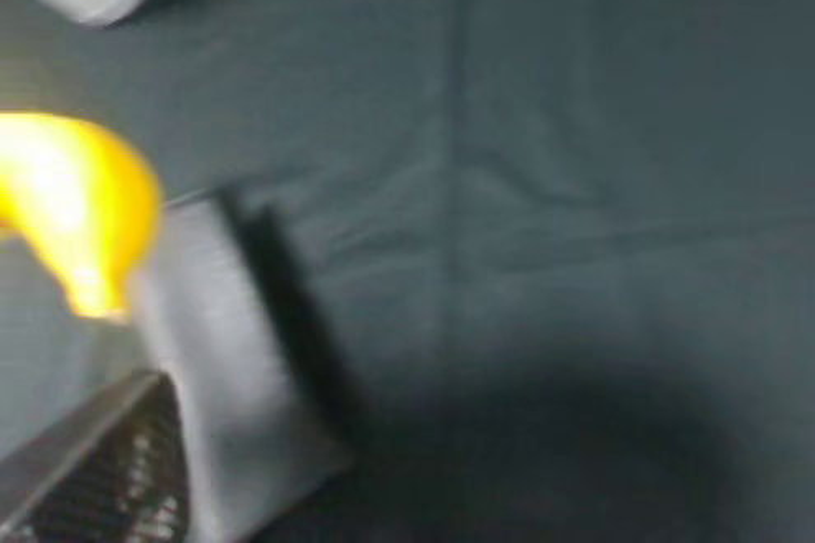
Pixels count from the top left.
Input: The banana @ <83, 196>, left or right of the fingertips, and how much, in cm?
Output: 13.6 centimeters to the left or so.
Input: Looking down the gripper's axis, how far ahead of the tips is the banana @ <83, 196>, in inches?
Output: Around 6.9 inches to go.
